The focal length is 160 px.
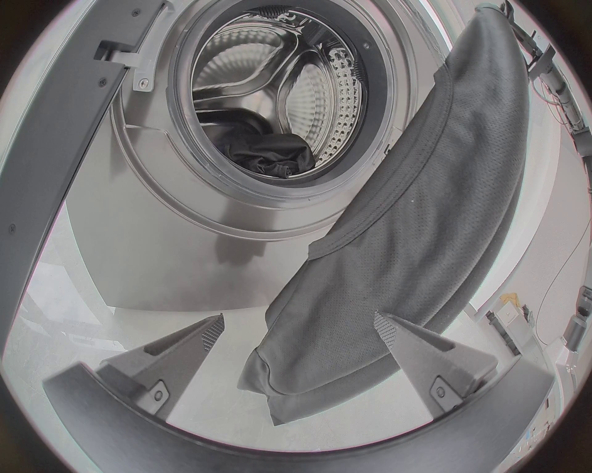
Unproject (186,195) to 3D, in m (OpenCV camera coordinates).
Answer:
(-0.134, -0.049, 0.171)

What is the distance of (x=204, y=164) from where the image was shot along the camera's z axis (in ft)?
0.53

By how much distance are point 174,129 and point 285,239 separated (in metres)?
0.23

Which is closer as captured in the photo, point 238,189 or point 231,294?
point 238,189

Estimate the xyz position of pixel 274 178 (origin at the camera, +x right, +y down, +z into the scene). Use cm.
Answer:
(-3.7, -10.1, 27.3)

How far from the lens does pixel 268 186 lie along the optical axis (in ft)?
0.70

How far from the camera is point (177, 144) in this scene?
0.14 m

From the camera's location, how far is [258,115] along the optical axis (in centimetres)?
36.5

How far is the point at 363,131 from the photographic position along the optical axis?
0.25m

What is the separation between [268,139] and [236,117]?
0.15 metres

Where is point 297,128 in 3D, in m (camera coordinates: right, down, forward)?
(0.005, -0.327, 0.434)

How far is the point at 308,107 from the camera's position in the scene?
0.42 meters

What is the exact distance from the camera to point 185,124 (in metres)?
0.13

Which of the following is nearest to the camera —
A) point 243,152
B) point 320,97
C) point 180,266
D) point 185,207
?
point 185,207

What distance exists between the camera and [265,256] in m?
0.28

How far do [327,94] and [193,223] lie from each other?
1.806ft

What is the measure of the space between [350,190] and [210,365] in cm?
43.2

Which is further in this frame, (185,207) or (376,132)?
(376,132)

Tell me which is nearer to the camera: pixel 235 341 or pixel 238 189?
pixel 238 189

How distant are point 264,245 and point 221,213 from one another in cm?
9.3

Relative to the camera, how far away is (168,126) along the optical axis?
120 millimetres

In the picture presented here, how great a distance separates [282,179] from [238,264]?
172 mm

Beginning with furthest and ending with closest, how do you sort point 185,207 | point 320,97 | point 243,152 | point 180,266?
point 320,97 → point 243,152 → point 180,266 → point 185,207
